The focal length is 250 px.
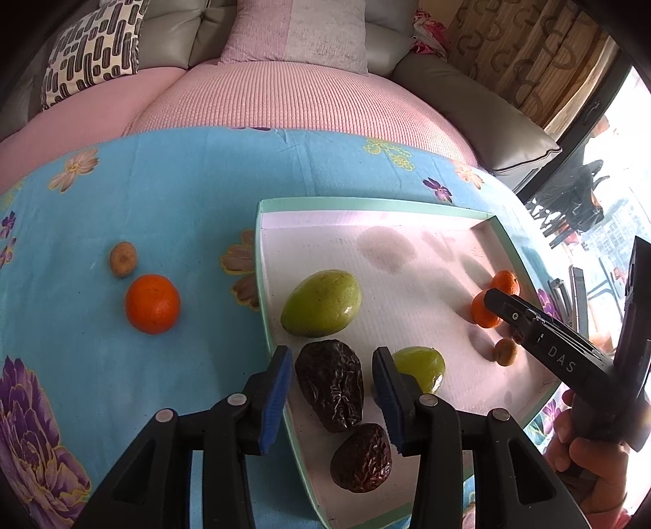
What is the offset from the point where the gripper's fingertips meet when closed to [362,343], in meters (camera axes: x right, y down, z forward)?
(0.023, 0.005, 0.042)

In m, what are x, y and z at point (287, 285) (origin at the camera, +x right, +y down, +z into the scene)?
(-0.031, -0.001, 0.178)

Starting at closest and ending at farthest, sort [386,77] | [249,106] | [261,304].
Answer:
[261,304] → [249,106] → [386,77]

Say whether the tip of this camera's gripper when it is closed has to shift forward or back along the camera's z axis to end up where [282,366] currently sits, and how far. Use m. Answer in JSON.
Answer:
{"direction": "back", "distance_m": 0.029}

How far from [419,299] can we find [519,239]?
28.2 cm

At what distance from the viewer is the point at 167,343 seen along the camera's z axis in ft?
0.45

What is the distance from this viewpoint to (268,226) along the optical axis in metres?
0.19

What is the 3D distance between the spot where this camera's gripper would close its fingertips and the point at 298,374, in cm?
2.5

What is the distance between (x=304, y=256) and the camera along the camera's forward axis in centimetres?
19.3

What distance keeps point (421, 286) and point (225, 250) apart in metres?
0.17

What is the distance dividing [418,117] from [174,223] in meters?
0.51

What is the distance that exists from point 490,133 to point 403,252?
536mm

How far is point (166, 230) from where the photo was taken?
17.2cm

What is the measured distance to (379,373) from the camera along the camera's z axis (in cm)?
10.0

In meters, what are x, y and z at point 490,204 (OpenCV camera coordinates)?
(0.271, -0.139, 0.343)

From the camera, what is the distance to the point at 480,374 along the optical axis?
0.615 feet

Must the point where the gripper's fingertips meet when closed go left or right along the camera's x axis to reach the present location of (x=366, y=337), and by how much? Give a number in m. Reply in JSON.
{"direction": "right", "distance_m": 0.026}

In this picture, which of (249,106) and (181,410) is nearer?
(181,410)

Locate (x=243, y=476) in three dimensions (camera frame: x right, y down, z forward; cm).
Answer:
(-2.3, 5.0, 4.9)

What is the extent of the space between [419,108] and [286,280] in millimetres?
561

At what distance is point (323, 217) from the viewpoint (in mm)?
205

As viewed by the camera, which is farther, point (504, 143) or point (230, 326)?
point (504, 143)

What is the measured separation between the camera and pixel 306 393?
13.2 cm

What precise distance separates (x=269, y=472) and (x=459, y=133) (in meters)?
0.73

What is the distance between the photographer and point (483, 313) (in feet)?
0.64

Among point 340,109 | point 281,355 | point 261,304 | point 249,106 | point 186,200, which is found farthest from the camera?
point 340,109

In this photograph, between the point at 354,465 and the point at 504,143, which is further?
the point at 504,143
